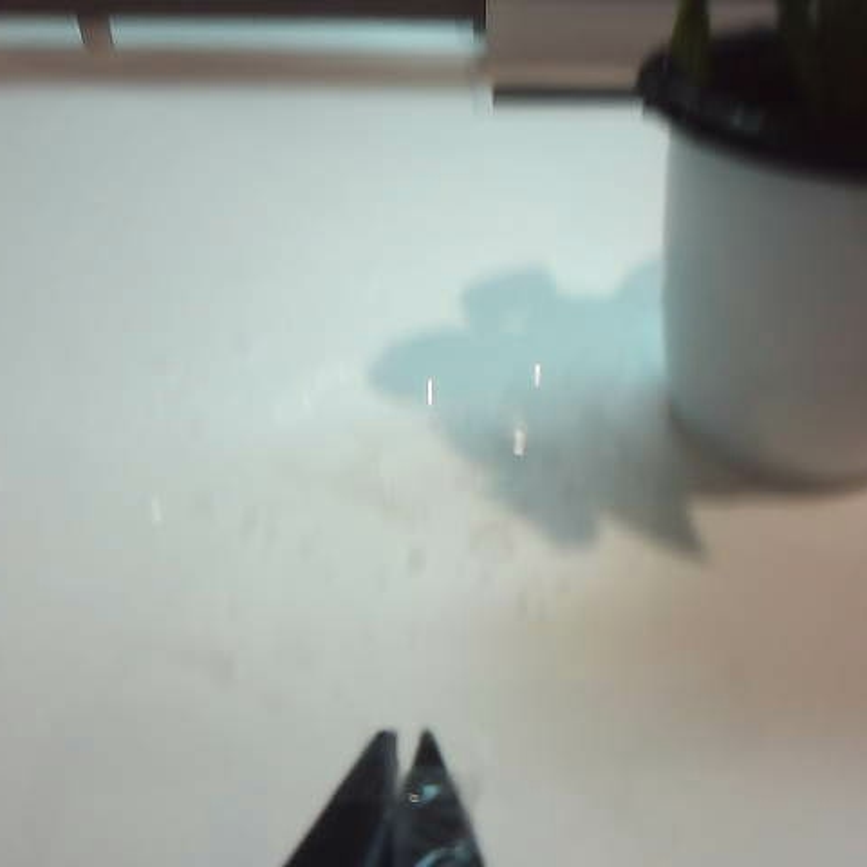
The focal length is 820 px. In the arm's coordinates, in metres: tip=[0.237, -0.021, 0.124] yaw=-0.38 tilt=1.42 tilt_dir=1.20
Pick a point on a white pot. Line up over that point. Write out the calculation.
White pot: at (831, 289)
Going straight down, the gripper lands: below the image
Offset right in the image ≈ 0.101 m
Offset up in the image ≈ 0.151 m
Image right, in the arm's axes = (cos(yaw), sin(yaw)) = (cos(-0.38), sin(-0.38)) = (0.929, -0.371)
Image up, in the arm's axes = (-sin(yaw), cos(yaw)) = (0.371, 0.929)
Move = offset right · image right + offset up · image up = 0.101 · (0.929, -0.371) + 0.151 · (0.371, 0.929) = (0.150, 0.103) m
New position = tip + move = (0.237, -0.021) + (0.150, 0.103) = (0.387, 0.082) m
Length of the move = √(0.150² + 0.103²) = 0.182 m
Lined up to begin with (within 0.02 m)? 0.182 ≥ 0.02, so no
